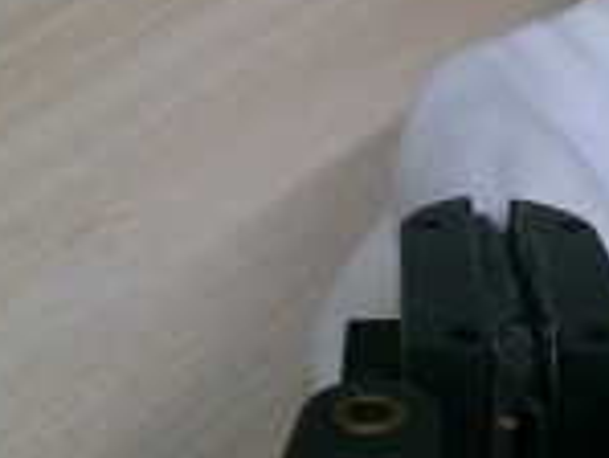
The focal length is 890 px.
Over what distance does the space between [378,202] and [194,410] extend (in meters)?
0.05

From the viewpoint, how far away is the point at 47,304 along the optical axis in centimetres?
15.5

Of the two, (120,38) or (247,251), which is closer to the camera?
(247,251)

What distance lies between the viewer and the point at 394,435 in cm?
6.6

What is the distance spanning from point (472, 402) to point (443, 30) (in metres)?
0.14

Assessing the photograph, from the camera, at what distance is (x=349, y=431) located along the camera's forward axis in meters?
0.07

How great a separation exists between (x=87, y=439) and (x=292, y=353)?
3.5 centimetres

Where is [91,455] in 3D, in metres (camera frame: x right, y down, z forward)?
(-0.032, 0.035, 0.143)

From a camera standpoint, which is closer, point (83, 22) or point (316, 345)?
point (316, 345)

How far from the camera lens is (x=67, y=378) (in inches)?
5.86

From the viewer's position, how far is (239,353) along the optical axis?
0.15m

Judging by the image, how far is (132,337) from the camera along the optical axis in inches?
6.03

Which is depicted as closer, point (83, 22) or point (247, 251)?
point (247, 251)

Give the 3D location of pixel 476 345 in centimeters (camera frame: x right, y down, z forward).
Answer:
(1.5, 1.0, 7.3)

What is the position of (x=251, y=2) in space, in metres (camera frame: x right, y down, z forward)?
(-0.011, -0.048, 0.192)

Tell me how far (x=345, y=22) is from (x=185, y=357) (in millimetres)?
82

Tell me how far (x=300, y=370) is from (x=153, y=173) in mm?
47

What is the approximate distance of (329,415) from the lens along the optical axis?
7.0 cm

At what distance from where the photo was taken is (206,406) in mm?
148

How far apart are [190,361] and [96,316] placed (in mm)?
18

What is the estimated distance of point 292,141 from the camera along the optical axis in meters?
0.17
